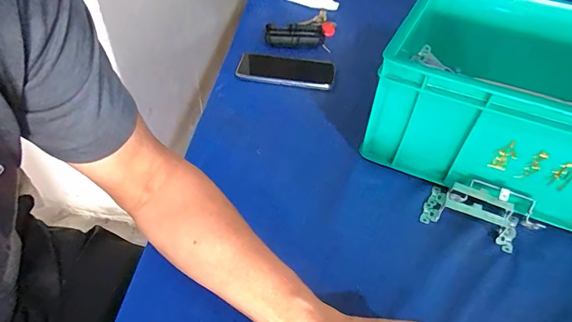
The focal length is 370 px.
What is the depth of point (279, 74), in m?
0.644
